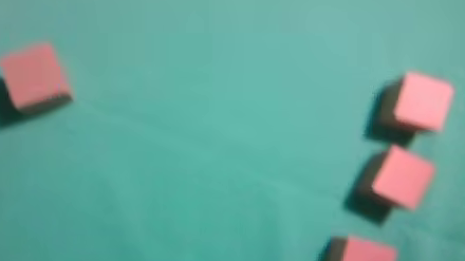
Based on the photo, is the pink cube @ (35, 78) narrow enough to grip with fingers that open to 2 centimeters?
1: Yes
2: No
2
Must the pink cube @ (35, 78) go left or right to be in the horizontal centre of the picture?
1: left
2: right
2
